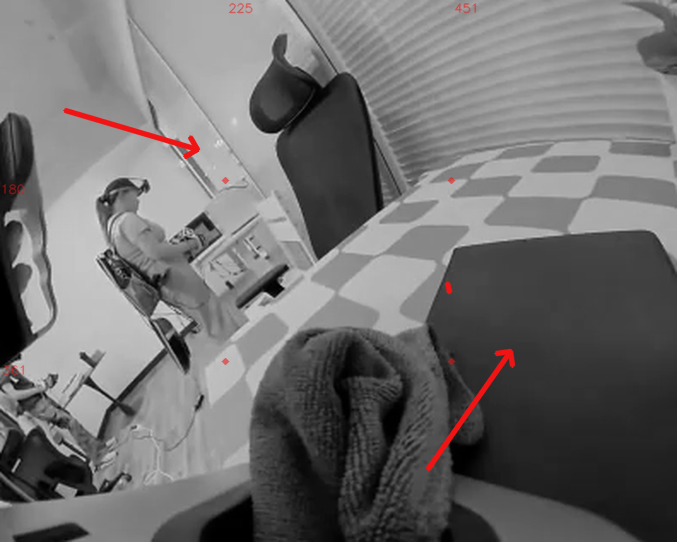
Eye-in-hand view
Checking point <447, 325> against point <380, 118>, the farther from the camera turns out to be point <380, 118>.
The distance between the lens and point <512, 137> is 43.2 centimetres.
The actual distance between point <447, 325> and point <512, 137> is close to 48.7 centimetres.
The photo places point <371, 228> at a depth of 39.9 centimetres.
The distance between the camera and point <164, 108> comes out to 196.5 centimetres.
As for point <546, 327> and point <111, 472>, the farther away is point <111, 472>.
